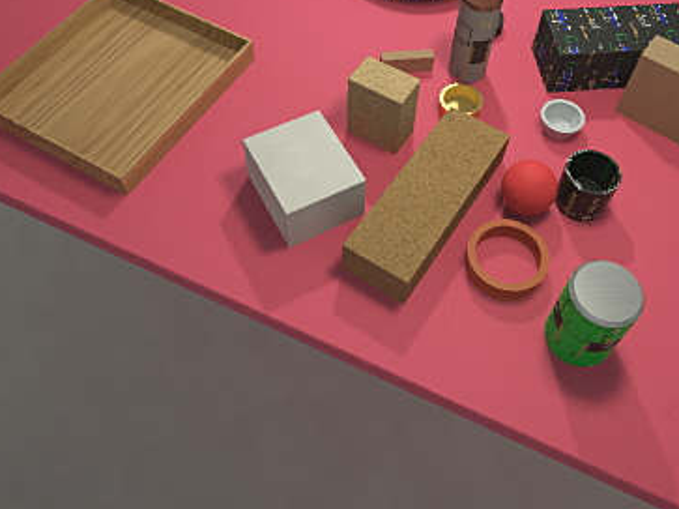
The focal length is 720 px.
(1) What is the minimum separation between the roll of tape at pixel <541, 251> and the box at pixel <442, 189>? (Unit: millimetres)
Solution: 24 millimeters
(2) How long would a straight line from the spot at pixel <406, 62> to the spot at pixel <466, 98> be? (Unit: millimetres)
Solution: 96 millimeters
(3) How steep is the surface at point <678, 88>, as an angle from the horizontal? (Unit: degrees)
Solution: 90°
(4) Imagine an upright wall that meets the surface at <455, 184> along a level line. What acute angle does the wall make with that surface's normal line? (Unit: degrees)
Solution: 0°
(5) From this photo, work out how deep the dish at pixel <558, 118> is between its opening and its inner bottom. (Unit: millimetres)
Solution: 22 millimeters
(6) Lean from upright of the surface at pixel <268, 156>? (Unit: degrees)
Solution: 89°
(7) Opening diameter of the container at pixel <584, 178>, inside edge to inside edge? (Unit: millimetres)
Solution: 59 millimeters
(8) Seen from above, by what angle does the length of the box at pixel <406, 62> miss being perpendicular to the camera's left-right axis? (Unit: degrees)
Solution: 83°
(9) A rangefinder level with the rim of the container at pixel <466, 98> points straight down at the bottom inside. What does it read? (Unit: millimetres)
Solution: 18 millimeters
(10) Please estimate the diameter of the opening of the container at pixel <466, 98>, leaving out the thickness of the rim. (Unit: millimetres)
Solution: 49 millimeters
